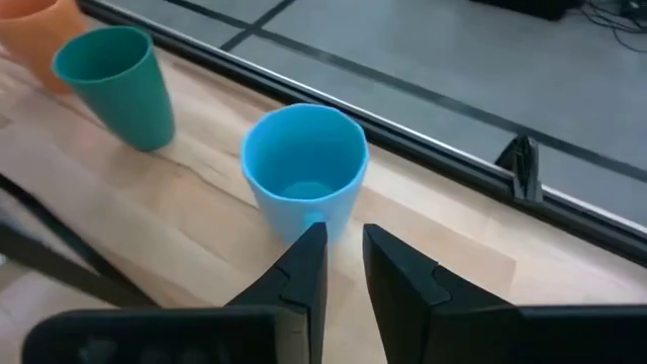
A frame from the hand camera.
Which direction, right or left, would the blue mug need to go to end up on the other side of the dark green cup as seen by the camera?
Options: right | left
left

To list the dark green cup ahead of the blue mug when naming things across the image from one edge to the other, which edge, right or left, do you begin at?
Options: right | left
left

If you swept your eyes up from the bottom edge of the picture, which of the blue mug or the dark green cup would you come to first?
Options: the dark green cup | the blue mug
the blue mug

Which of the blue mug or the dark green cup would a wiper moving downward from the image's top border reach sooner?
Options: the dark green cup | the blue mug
the dark green cup

